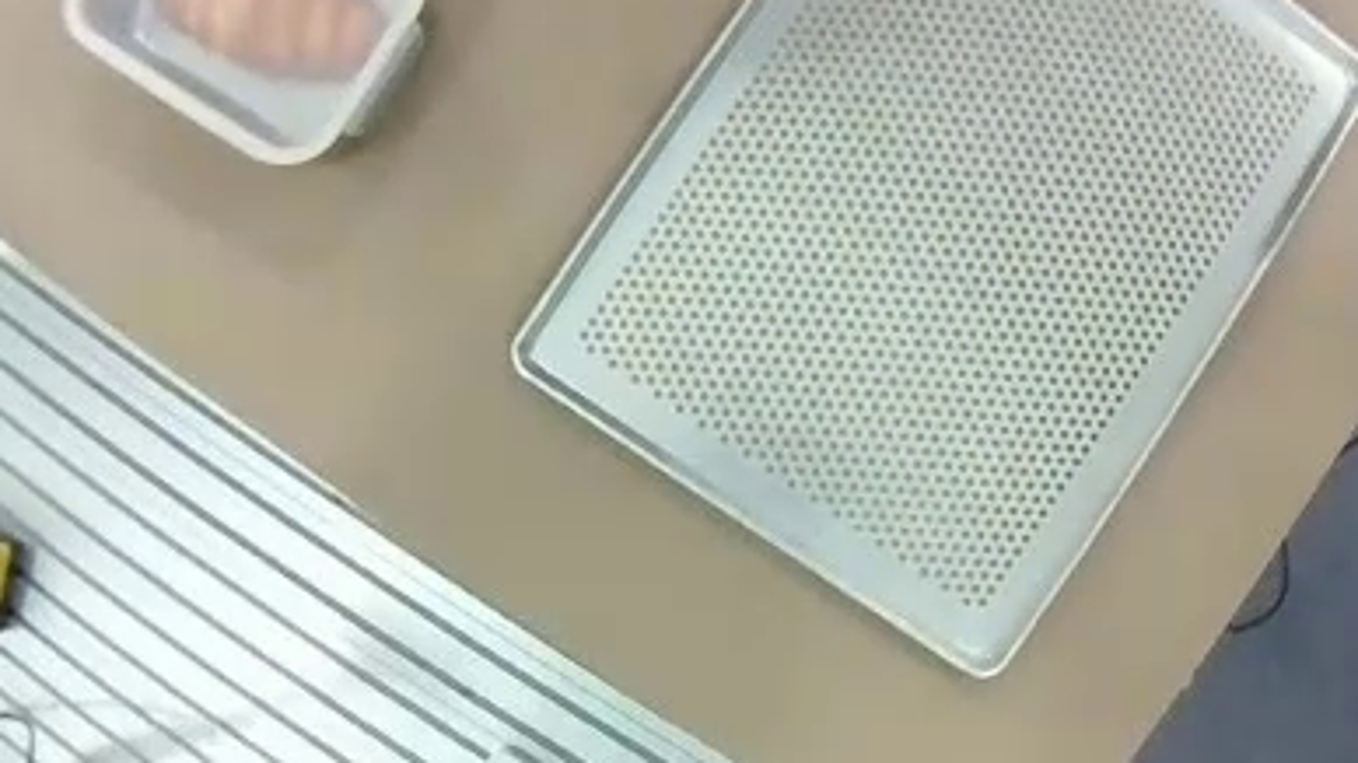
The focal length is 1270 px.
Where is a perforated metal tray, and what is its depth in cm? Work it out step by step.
Position in the image: (964, 197)
Edges: (713, 54), (1196, 377)
Span in pixels = sqrt((1196 - 713)^2 + (377 - 54)^2) = 581 px
Actual span ≈ 30.8 cm
Distance from the camera = focal length * actual span / span in pixels = 1270 * 30.8 / 581 = 67.3 cm
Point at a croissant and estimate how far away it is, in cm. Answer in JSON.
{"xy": [274, 8], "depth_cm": 61.0}
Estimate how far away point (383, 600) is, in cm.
80.9
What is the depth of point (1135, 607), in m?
0.66
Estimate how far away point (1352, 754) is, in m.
1.56
